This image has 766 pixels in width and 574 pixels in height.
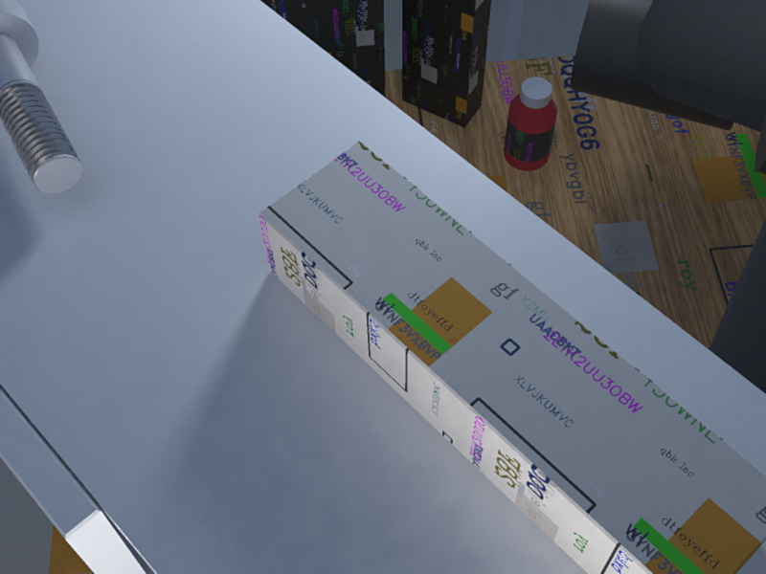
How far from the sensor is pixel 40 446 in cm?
34.7

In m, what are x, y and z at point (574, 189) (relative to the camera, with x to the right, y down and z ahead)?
(0.198, -0.101, 1.054)

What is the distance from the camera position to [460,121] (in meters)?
1.097

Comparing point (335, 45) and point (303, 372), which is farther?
point (335, 45)

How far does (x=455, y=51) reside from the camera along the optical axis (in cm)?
101.7

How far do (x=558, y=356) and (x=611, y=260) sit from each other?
708 mm

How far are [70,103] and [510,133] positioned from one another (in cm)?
66.5

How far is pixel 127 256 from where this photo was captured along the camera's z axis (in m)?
0.389

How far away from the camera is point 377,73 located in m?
1.032

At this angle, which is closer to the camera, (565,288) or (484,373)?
(484,373)

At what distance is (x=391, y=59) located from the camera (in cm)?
224.0

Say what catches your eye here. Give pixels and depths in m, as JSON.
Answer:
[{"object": "bolt", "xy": [32, 108], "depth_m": 0.394}]

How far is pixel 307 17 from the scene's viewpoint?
3.149 feet

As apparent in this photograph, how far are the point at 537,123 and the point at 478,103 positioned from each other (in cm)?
11.4

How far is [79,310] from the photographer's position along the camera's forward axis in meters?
0.376

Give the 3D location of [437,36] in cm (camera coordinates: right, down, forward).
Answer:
(5.4, -25.0, 101.6)

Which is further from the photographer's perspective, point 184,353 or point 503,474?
point 184,353

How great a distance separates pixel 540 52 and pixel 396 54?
0.318m
